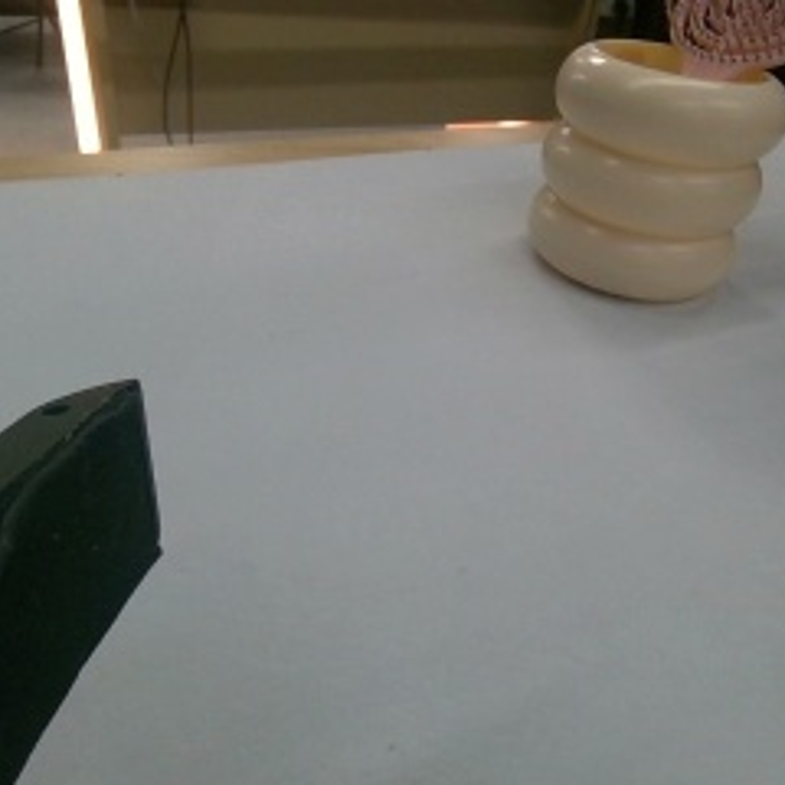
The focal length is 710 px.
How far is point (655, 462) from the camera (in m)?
0.245
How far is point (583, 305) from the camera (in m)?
0.330
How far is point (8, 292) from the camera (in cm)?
28.1
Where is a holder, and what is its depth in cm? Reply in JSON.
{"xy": [662, 161], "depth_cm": 29.8}
